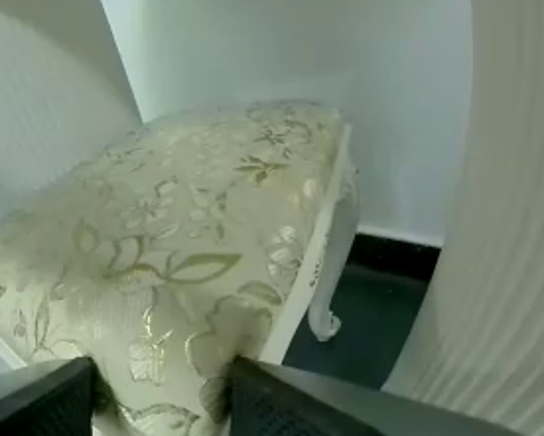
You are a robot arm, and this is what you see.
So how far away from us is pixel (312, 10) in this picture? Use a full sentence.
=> The camera is separated from pixel (312, 10) by 45.1cm.
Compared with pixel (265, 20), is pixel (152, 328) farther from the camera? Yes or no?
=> No.
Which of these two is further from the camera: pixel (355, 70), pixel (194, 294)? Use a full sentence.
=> Of pixel (355, 70) and pixel (194, 294), the camera is farther from pixel (355, 70).
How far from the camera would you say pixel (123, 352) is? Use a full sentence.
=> The z-distance from the camera to pixel (123, 352) is 9.2cm.
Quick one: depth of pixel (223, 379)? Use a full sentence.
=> The z-distance from the camera to pixel (223, 379) is 9.6cm.
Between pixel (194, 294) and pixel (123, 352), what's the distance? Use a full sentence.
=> As the crow flies, pixel (194, 294) to pixel (123, 352) is 3.4cm.
